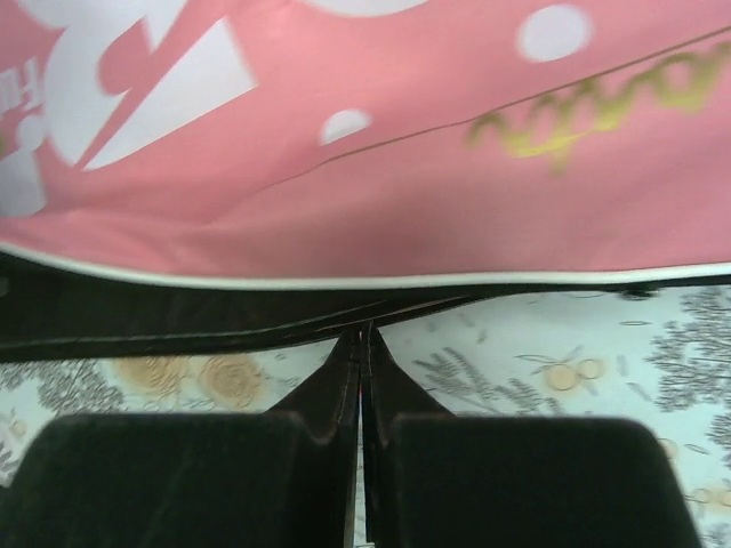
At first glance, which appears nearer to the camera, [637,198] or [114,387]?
[637,198]

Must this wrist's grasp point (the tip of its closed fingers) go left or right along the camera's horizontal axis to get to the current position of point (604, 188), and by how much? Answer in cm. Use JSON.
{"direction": "right", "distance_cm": 7.0}

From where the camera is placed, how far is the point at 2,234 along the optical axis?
0.419 ft

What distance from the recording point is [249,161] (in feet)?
0.478

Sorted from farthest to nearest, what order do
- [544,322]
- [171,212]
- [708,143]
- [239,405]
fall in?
[239,405], [544,322], [171,212], [708,143]

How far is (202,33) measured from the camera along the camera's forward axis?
0.464 ft

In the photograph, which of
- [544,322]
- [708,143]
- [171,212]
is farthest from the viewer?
[544,322]

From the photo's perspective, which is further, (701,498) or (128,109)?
(701,498)

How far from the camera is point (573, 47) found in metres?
0.129

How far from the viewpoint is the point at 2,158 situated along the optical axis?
0.165m

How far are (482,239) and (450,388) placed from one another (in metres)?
0.076

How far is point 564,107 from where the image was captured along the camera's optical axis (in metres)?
0.130

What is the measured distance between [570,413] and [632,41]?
0.130 m

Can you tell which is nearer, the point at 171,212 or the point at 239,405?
the point at 171,212

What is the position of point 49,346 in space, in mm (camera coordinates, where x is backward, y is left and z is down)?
(-205, 146, 31)

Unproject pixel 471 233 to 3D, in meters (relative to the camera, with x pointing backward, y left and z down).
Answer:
(-0.131, -0.031, -0.013)

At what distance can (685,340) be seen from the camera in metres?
0.162

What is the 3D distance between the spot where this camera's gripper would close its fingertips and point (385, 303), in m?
0.021

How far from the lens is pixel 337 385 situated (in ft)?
0.306

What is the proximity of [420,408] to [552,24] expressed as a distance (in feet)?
0.384

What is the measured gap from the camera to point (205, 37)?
0.142 m

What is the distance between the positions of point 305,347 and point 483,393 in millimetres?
75

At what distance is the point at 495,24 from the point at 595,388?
13.3 cm

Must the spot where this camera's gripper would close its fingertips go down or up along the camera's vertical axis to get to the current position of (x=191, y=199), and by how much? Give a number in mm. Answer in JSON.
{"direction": "up", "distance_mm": 46}

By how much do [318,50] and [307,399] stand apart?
0.353 feet

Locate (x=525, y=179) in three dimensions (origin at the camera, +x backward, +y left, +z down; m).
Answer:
(-0.130, -0.046, -0.029)

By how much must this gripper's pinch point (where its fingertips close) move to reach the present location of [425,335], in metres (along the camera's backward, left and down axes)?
(-0.030, -0.025, 0.003)
